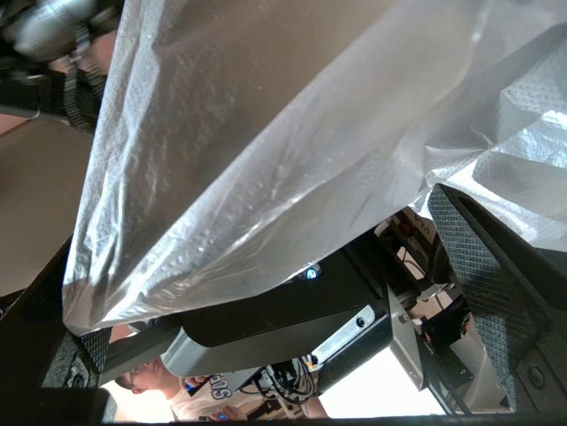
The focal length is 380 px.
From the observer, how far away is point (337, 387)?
1.527ft

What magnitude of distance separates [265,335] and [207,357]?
0.057 m

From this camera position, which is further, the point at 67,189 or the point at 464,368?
the point at 67,189

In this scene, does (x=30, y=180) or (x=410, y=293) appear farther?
(x=30, y=180)

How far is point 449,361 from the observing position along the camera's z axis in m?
0.606

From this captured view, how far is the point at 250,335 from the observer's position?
0.322 m

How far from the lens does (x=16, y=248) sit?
92.7cm

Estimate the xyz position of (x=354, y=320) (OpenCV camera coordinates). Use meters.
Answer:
(0.081, 0.126, 0.453)

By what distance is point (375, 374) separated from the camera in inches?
16.94

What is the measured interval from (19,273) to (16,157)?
0.408 meters

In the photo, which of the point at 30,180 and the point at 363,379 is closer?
the point at 363,379

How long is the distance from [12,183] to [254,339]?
2.478 feet

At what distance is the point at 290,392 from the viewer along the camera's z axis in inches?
20.83

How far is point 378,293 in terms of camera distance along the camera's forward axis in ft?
1.495

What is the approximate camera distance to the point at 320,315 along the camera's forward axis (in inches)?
15.28

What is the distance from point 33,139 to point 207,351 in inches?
27.33

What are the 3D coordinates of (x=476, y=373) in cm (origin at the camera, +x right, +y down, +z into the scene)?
(29.1, 24.2, 59.5)

